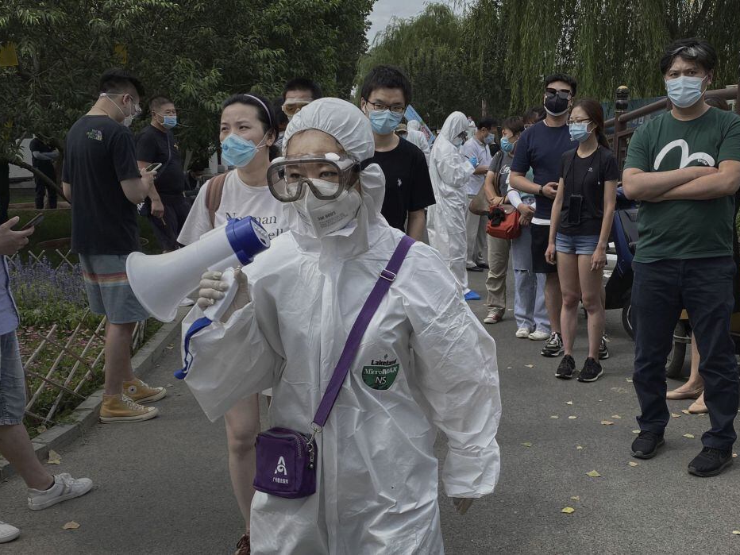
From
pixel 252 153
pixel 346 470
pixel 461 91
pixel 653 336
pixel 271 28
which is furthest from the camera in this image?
pixel 461 91

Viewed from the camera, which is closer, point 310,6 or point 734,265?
point 734,265

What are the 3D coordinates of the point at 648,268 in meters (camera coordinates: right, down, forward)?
(1.56, -0.05, 4.62)

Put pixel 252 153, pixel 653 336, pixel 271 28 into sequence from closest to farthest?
pixel 252 153 → pixel 653 336 → pixel 271 28

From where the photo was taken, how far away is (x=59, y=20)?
1057 cm

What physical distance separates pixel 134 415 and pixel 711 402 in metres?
3.70

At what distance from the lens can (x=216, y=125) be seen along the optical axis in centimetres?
1244

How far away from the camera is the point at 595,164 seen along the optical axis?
6.23 metres

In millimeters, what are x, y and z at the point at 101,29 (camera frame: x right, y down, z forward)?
(-3523, -3248, 10646)

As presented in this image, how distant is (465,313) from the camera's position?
8.26 feet

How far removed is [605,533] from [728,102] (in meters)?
9.46

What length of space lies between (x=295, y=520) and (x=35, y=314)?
6437 mm

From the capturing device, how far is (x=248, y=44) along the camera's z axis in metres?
12.4

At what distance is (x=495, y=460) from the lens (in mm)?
2442

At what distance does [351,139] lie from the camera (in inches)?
95.7

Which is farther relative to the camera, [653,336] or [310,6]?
[310,6]

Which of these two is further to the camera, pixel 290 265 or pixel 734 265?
pixel 734 265

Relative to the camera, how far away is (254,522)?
251cm

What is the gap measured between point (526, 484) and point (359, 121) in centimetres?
276

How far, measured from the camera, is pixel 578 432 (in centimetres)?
534

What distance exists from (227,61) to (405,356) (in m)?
10.8

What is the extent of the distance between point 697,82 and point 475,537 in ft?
8.61

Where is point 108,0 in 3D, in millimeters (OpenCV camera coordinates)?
(-3450, -3654, 10710)
